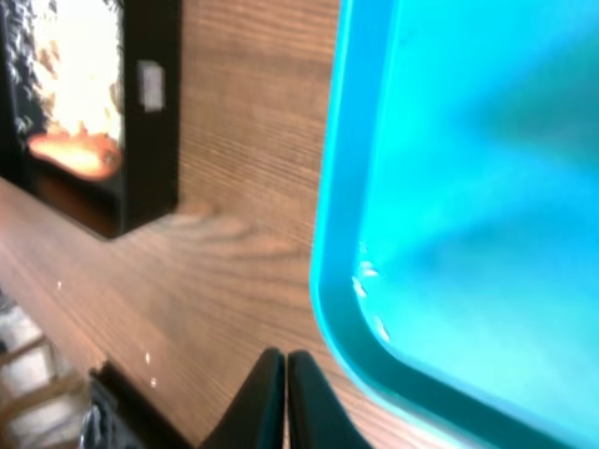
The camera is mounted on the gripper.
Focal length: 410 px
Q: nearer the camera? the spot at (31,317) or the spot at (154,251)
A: the spot at (154,251)
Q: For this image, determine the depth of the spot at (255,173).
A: 22.0cm
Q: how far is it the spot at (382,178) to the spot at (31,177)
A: 31.1cm
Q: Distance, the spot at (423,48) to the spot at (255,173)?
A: 10.5cm
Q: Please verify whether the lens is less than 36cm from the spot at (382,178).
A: yep
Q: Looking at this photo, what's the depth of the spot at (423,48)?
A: 15.3cm
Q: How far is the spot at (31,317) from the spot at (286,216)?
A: 44.8cm
